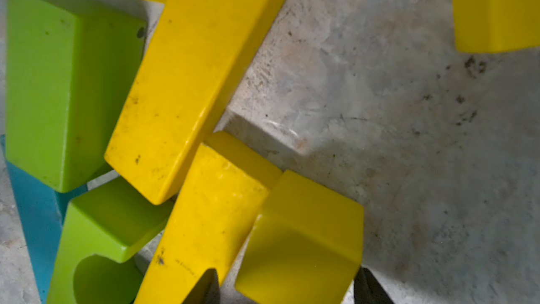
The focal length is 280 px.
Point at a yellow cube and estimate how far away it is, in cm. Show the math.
Position in the image: (299, 249)
Edge pixels: (253, 228), (353, 278)
Apparent size = √((353 − 253)² + (278 − 228)²) = 112 px
Actual size ≈ 3.0 cm
Depth = focal length × actual size ÷ apparent size = 280 × 3.0 ÷ 112 = 7.5 cm
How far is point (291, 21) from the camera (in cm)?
9.7
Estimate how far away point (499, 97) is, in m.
0.09
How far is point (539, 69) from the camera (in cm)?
8.1
